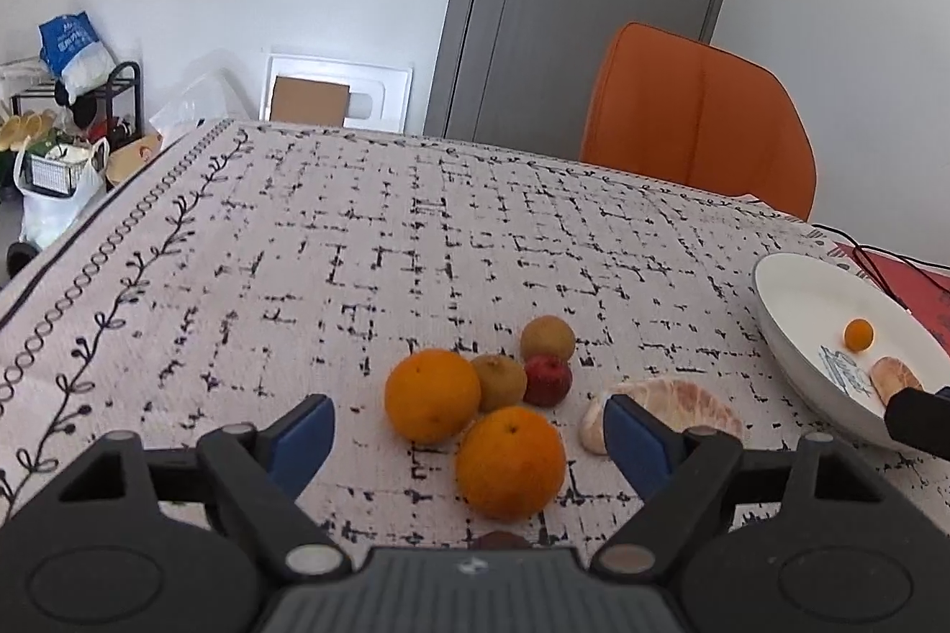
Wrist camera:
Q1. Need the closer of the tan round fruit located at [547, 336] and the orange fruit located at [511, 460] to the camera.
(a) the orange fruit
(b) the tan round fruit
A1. a

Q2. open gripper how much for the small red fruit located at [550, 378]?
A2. 2.1 centimeters

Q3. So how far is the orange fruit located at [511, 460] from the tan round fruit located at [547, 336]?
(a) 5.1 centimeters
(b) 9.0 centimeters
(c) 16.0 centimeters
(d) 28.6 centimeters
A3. b

